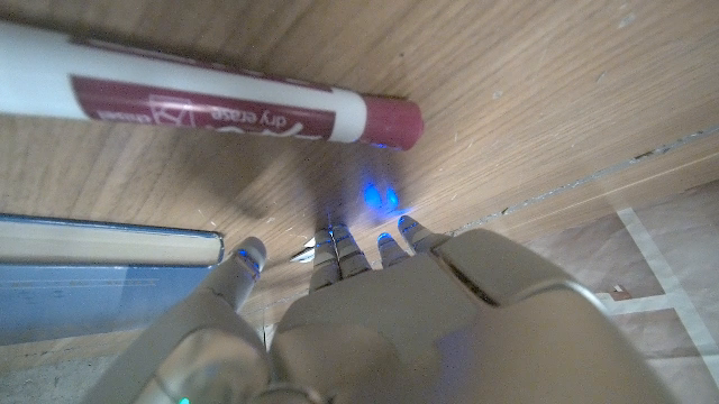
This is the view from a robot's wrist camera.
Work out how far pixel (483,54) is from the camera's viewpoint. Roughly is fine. Its depth is about 81 mm.
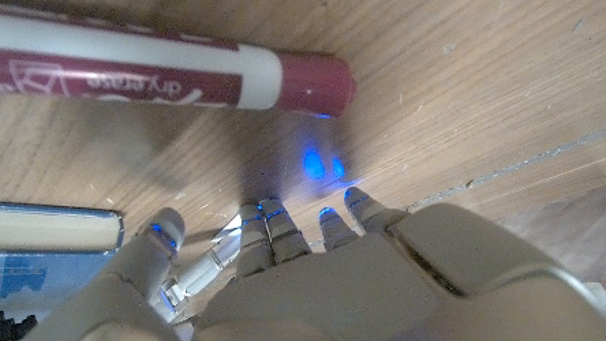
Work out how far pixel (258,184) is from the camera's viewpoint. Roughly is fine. Its depth is about 151 mm.
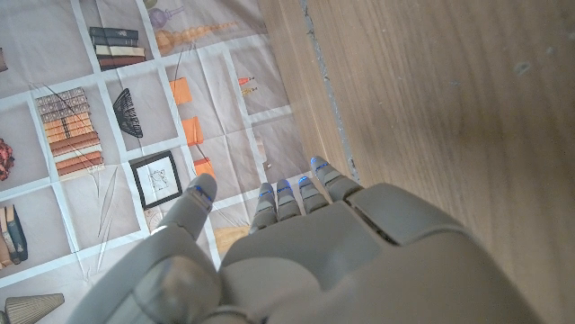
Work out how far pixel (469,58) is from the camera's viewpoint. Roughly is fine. Its depth is about 101 mm.
